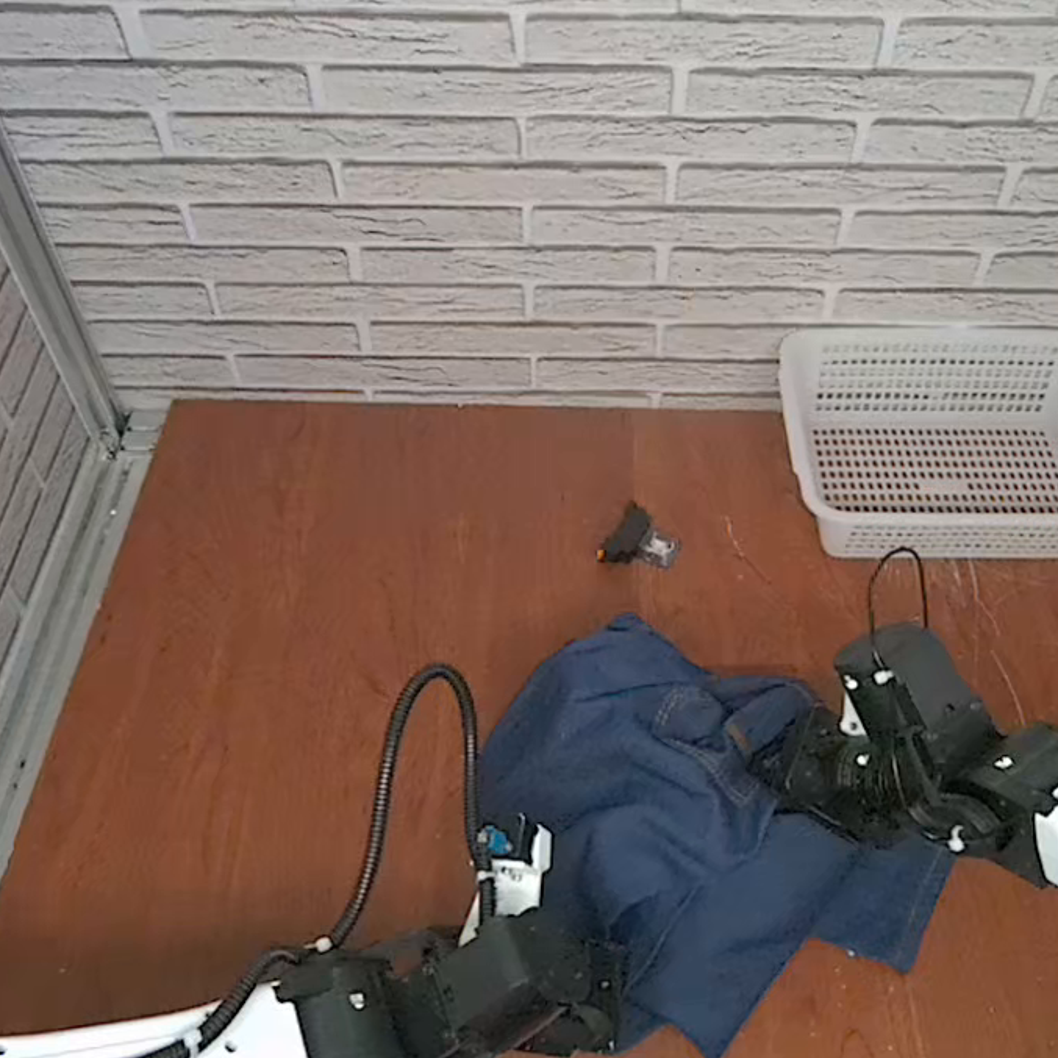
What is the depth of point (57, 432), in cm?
119.2
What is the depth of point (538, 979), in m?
0.60
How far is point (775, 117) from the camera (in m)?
1.02
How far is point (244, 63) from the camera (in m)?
0.97
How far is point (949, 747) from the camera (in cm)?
67.0
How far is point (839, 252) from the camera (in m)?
1.13
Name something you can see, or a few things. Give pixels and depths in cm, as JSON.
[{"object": "small black clip object", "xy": [632, 539], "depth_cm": 111.9}, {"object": "white plastic laundry basket", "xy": [1022, 446], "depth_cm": 123.3}]
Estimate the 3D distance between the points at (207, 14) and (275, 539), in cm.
48.2
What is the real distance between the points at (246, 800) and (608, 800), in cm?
32.2
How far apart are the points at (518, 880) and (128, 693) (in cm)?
47.9
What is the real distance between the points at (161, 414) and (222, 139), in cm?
35.1
